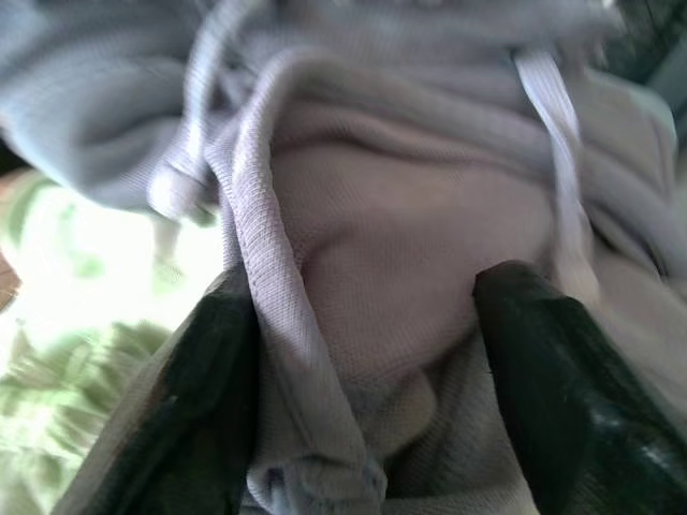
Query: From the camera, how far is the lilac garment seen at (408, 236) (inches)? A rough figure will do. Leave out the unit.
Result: 4
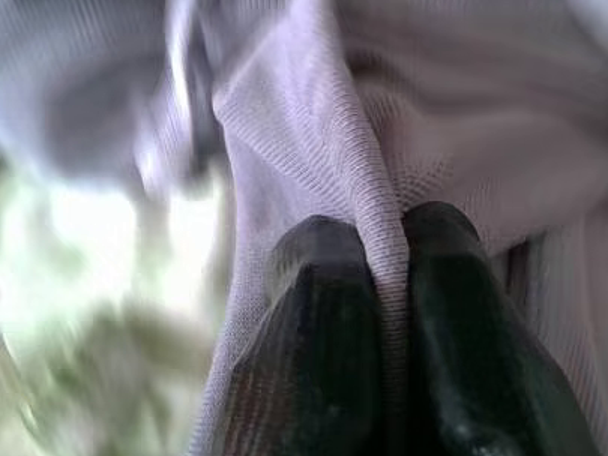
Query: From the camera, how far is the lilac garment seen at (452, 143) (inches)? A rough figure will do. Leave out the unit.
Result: 4
